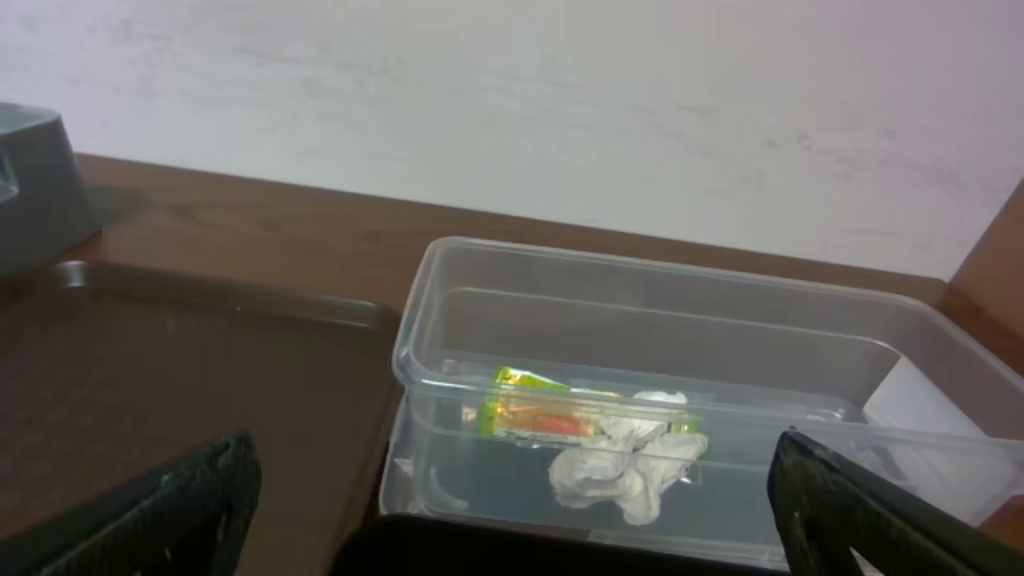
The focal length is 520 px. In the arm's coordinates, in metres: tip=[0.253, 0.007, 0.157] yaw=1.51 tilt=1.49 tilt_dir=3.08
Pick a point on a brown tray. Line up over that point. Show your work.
Brown tray: at (157, 359)
Spot straight below the gripper: below the picture
Error right in the picture ≈ -0.215 m
Error up in the picture ≈ 0.199 m
Picture right, in the arm's axes = (cos(yaw), sin(yaw)) = (cos(1.51), sin(1.51)) = (0.061, 0.998)
Picture up, in the arm's axes = (-sin(yaw), cos(yaw)) = (-0.998, 0.061)
Move = error right * picture right + error up * picture up = -0.215 * (0.061, 0.998) + 0.199 * (-0.998, 0.061) = (-0.212, -0.202) m
Target = tip + move = (0.253, 0.007) + (-0.212, -0.202) = (0.041, -0.195) m
Length of the move = sqrt((-0.212)^2 + (-0.202)^2) = 0.293 m
Lined up to begin with (within 0.02 m)? 0.293 >= 0.02, so no
